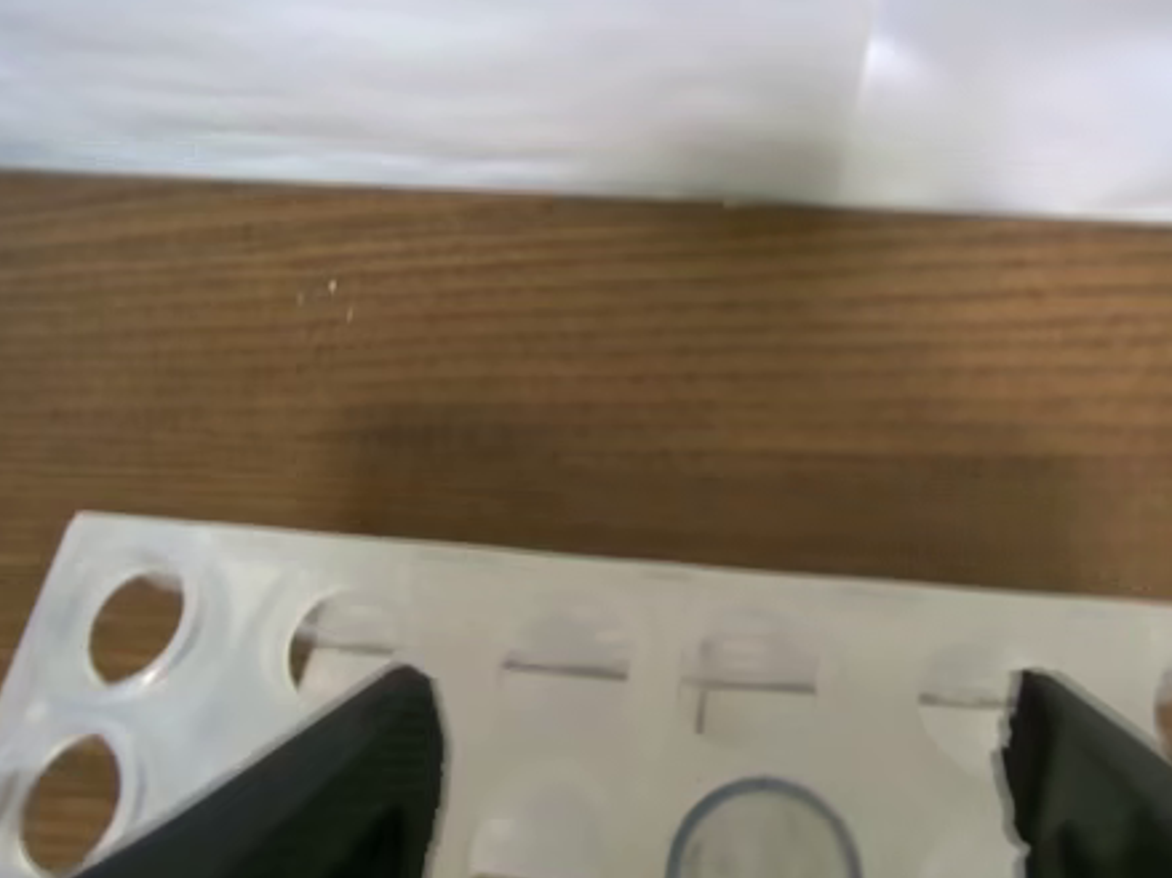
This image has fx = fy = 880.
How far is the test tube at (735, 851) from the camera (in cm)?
11.7
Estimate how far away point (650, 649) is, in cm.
12.4
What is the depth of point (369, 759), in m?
0.079
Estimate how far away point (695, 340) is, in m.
0.247
